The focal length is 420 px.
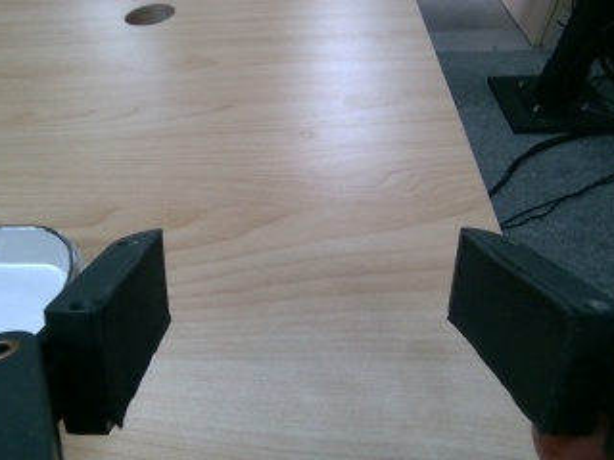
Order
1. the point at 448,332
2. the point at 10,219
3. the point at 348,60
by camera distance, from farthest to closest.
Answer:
the point at 348,60 → the point at 10,219 → the point at 448,332

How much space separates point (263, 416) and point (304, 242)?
84 mm

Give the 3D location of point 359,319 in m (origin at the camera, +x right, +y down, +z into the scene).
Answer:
(0.022, 0.038, 0.180)

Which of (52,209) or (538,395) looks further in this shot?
(52,209)

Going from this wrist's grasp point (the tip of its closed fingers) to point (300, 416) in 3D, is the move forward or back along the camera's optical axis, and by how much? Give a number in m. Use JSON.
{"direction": "forward", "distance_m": 0.043}

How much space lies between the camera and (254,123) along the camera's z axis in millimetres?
271

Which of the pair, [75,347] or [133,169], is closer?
[75,347]

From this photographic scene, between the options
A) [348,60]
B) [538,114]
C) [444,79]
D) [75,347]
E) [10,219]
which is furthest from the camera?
[538,114]

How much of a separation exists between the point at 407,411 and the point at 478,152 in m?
1.277

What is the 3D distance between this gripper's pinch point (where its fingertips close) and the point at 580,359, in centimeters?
6.3

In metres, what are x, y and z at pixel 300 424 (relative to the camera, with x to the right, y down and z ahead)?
(-0.003, 0.072, 0.153)

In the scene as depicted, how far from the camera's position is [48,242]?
0.619 ft

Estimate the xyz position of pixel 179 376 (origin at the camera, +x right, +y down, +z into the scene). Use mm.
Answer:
(-52, 59, 165)

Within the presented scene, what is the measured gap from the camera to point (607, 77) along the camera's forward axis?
143.5cm

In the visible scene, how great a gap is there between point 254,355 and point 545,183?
126.6cm

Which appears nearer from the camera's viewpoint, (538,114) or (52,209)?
(52,209)

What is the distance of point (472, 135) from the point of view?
135.3 centimetres

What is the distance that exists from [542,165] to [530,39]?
746 mm

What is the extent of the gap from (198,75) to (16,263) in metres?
0.189

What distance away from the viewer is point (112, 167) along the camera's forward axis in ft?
0.811

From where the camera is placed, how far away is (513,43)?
170.2 centimetres

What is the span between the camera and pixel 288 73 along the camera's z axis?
30.9 centimetres

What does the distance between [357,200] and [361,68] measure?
0.136 meters

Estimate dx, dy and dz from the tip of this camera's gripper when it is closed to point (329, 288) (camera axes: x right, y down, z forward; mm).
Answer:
(9, 20, 78)

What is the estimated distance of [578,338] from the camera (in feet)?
0.222

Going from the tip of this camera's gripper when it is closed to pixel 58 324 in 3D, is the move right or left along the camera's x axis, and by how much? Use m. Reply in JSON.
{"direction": "left", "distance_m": 0.040}

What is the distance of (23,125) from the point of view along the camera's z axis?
279mm
